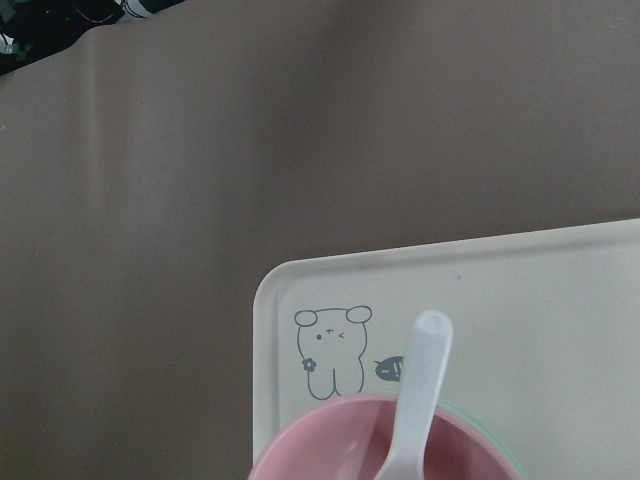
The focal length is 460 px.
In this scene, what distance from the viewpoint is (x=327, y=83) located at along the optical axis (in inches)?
15.91

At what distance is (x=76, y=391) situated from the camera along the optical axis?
0.433 meters

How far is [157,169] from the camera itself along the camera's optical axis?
0.458 meters

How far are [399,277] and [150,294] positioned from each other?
0.233 meters

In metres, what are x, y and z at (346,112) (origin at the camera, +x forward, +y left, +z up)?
(0.390, -0.021, 0.106)

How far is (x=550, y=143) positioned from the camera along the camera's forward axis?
1.054 feet

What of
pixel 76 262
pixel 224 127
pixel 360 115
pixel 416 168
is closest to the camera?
pixel 416 168

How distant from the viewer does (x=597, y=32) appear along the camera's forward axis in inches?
12.84

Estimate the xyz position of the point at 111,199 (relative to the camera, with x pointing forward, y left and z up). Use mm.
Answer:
(473, 215, 40)

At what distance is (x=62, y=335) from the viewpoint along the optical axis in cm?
45.6

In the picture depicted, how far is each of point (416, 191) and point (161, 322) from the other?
0.250 meters

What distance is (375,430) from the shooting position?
9.94 inches

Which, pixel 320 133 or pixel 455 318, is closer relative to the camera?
pixel 455 318

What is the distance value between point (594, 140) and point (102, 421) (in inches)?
17.96

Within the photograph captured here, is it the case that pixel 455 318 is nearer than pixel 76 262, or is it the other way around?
pixel 455 318

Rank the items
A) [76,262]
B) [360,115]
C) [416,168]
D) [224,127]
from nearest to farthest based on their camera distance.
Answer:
[416,168], [360,115], [224,127], [76,262]

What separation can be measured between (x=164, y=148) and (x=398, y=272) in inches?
10.66

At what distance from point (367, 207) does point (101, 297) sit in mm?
276

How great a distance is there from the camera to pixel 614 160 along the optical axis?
304mm

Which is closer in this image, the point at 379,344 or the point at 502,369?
the point at 502,369

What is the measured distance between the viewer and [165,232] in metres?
0.436

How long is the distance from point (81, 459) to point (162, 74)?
0.381 meters

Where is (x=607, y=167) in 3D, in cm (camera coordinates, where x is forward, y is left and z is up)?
(30.4, -18.9, 4.7)
